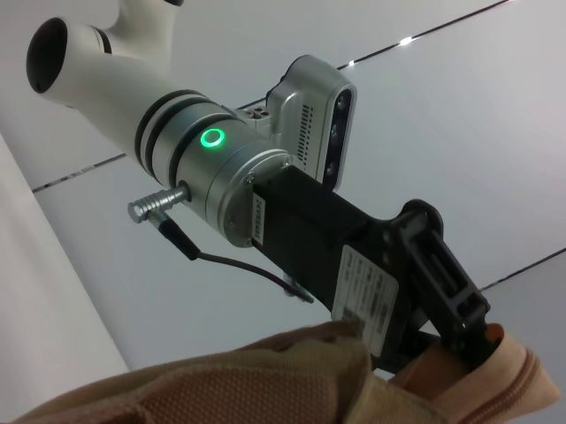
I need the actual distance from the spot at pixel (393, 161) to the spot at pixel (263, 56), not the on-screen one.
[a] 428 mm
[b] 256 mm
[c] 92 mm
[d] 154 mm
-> [b]
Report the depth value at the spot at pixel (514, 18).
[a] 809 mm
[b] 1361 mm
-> [a]
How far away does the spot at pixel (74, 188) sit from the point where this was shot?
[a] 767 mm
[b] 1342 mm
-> [a]
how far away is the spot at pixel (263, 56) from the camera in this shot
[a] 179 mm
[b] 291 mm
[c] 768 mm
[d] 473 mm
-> [c]
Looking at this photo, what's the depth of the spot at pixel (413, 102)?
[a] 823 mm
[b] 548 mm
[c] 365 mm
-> [a]
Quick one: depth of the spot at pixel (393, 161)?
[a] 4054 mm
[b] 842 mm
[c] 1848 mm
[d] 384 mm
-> [b]
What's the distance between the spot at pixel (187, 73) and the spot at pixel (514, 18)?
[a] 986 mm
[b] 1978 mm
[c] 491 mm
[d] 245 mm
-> [c]
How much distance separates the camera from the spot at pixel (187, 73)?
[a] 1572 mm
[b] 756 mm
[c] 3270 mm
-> [b]
